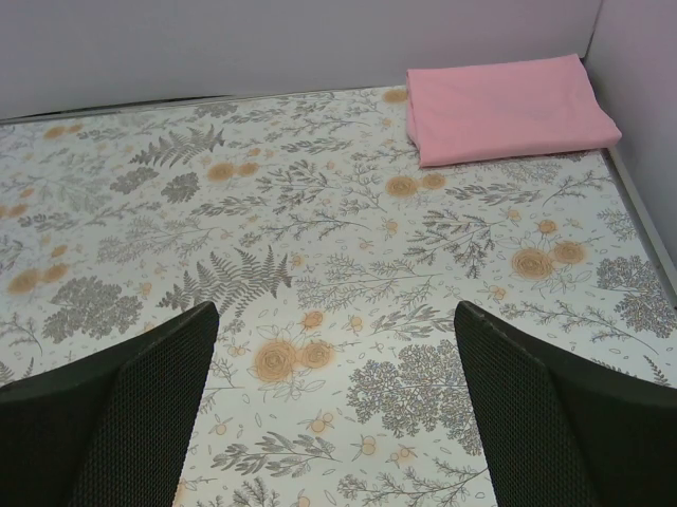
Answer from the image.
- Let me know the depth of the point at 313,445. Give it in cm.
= 35.3
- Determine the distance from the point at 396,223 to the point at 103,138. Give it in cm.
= 54.1
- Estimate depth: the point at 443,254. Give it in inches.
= 17.8
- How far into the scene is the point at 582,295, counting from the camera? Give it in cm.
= 39.7
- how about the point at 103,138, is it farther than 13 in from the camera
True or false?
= true
